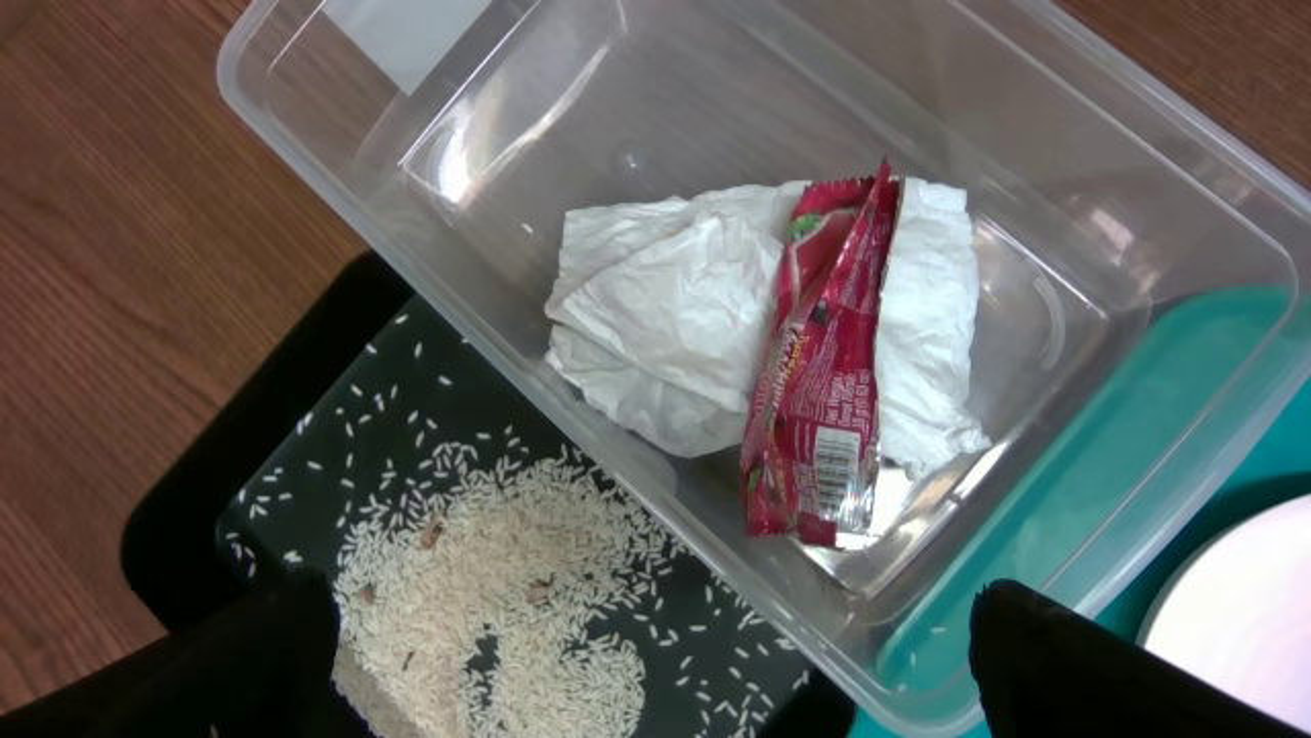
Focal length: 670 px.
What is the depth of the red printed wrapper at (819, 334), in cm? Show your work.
True size ≈ 12.9 cm
Edges: (802, 541), (833, 183)
Size in pixels = sqrt((833 - 802)^2 + (541 - 183)^2) = 359 px
Depth = focal length * true size / size in pixels = 670 * 12.9 / 359 = 24.1 cm
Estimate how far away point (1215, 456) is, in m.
0.17
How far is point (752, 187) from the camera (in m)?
0.28
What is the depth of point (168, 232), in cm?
33.5
